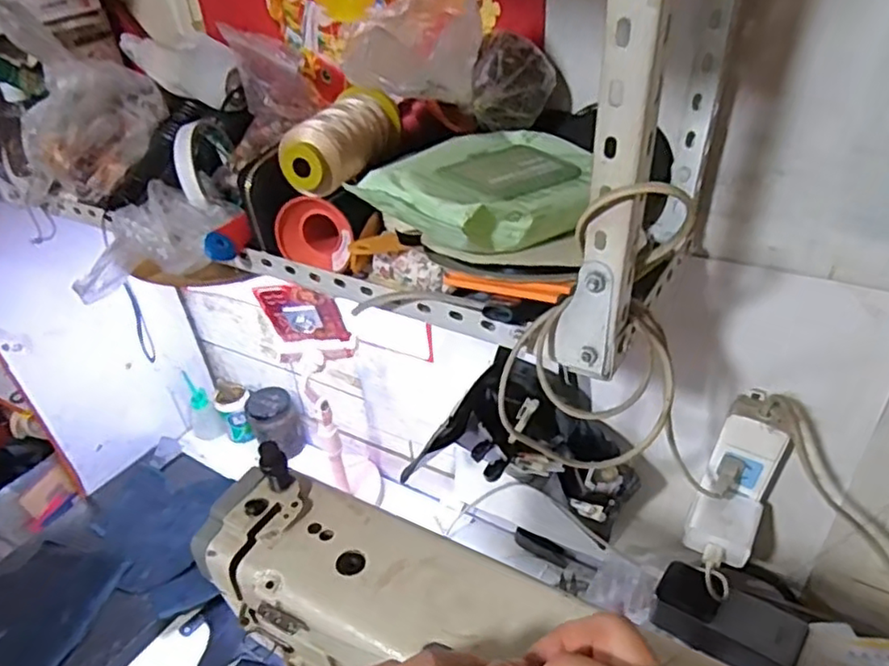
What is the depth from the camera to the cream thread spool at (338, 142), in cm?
49.0
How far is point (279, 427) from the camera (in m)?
0.943
